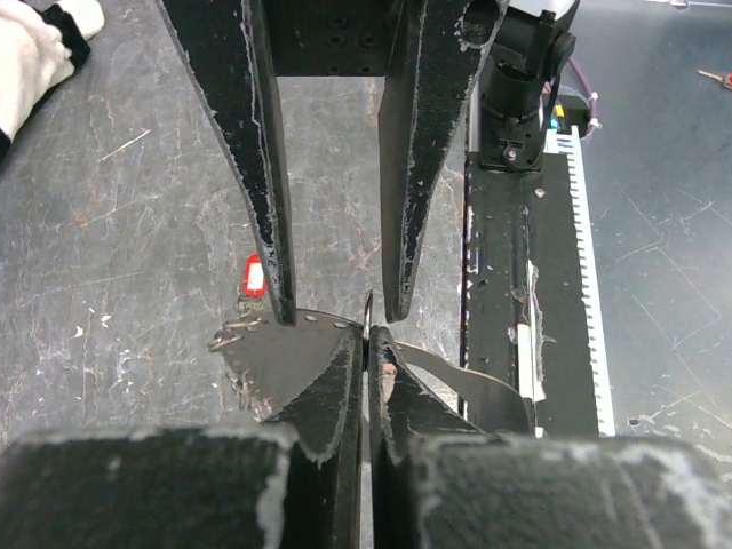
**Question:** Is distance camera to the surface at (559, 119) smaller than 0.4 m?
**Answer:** No

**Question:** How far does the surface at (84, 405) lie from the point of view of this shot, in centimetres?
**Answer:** About 42.2 cm.

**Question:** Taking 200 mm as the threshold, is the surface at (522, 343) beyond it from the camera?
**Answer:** Yes

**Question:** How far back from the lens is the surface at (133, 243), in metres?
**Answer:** About 0.503 m.

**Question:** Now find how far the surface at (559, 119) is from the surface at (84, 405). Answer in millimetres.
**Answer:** I get 584 mm.

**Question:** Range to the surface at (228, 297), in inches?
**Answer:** It's 18.6 in away.

